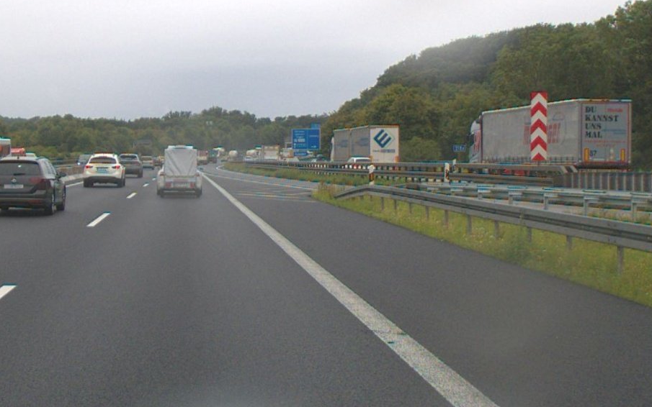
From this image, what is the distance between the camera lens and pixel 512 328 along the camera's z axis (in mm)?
11045

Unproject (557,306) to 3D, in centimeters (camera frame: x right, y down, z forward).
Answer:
(246, 105, 1281)

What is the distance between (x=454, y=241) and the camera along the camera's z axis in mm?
22581

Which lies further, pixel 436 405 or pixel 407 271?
pixel 407 271

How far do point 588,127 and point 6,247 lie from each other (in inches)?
1568

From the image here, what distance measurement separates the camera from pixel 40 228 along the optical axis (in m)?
24.4

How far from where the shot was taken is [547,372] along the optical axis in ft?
28.8

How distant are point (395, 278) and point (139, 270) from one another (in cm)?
345

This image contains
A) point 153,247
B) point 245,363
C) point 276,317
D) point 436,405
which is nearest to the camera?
point 436,405

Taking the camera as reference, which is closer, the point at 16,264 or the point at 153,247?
the point at 16,264

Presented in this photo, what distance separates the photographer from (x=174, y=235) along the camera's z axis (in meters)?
22.8

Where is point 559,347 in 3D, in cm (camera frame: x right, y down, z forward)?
(193, 114, 1000)

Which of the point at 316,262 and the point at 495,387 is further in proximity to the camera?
the point at 316,262

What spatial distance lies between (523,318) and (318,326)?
232 cm

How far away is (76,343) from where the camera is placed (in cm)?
959

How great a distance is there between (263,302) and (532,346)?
3.50m

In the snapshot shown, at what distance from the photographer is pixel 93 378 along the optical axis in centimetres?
801

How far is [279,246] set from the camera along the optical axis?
2021 centimetres

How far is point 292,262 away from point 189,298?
4.75 meters

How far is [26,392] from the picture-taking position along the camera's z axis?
7478mm

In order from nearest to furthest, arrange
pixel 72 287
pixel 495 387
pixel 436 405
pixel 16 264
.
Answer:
pixel 436 405 < pixel 495 387 < pixel 72 287 < pixel 16 264

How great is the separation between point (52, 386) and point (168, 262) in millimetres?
9387

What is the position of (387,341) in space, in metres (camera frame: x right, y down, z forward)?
(0.50, 1.11, 9.96)
